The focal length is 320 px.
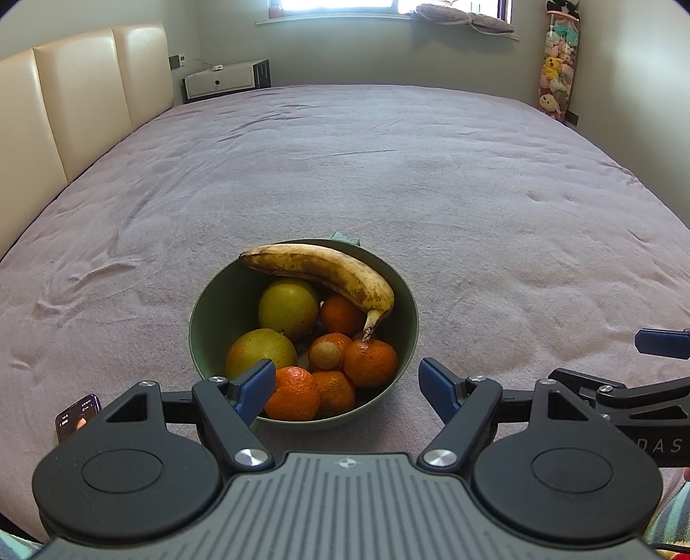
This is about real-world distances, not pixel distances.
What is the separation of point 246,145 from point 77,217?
1.550ft

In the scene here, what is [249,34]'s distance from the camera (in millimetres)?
1611

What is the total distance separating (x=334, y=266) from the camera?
0.302 m

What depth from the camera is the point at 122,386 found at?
0.904 ft

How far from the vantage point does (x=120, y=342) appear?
0.316 m

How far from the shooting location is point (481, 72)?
1807 millimetres

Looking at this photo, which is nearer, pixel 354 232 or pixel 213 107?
pixel 354 232

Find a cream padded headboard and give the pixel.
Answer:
(86, 85)

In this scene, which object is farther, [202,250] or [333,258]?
[202,250]

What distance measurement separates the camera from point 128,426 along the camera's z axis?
64 millimetres

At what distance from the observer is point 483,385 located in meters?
0.093

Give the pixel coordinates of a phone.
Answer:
[76,415]

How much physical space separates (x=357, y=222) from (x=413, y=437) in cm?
32.1

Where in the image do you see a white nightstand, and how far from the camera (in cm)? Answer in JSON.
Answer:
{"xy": [220, 79], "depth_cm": 152.2}

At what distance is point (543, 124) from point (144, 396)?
1.450m

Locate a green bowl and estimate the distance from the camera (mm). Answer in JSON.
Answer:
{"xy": [208, 301], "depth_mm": 277}

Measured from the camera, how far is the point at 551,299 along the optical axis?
355mm

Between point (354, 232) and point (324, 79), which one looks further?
point (324, 79)

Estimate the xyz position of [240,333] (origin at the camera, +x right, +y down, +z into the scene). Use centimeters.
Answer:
(-10.8, 4.6, 31.3)

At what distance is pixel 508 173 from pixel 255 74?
166.5 cm

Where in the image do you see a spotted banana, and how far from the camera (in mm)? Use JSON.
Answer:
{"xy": [327, 268], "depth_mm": 303}

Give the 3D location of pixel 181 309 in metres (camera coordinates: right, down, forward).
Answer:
(-0.201, 0.027, 0.354)
